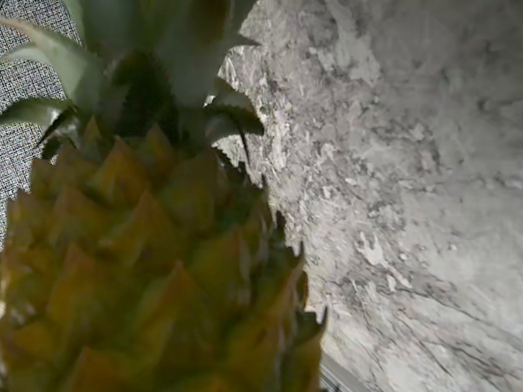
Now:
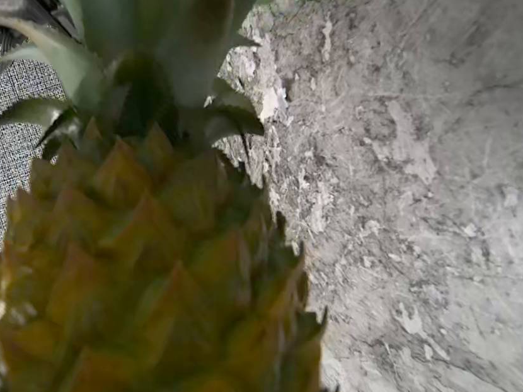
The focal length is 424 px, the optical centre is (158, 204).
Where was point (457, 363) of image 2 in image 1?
[419, 290]
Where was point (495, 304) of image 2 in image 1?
[449, 215]
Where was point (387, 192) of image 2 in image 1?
[336, 107]
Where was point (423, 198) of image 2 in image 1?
[370, 105]
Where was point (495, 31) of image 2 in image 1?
out of view
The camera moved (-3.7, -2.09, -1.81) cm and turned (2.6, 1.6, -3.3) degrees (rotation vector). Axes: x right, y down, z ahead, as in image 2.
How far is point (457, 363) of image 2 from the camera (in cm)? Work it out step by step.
Match in image 1: (419, 290)
Lens distortion: small, but non-square pixels can throw off triangulation
Estimated depth ≈ 19.6 cm
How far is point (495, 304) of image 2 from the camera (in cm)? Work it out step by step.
Match in image 1: (449, 215)
Lens distortion: small, but non-square pixels can throw off triangulation
Estimated depth ≈ 16.7 cm
